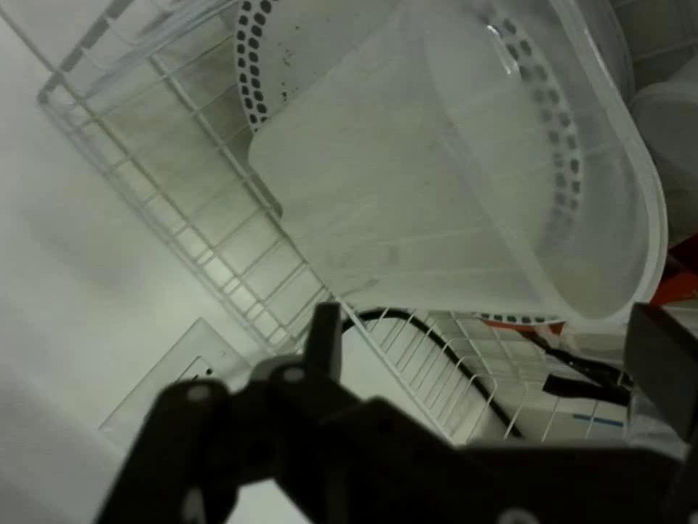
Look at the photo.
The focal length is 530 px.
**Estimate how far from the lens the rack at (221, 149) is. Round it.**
19 in.

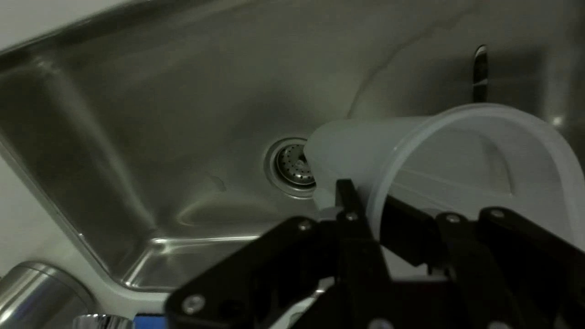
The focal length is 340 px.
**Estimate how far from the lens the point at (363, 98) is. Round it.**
17 in.

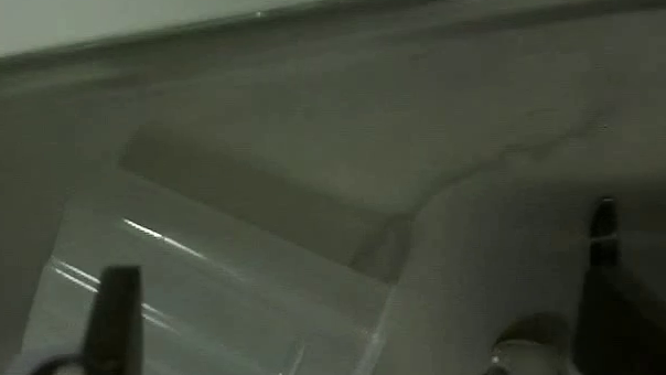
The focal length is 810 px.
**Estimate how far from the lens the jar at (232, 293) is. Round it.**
18 in.

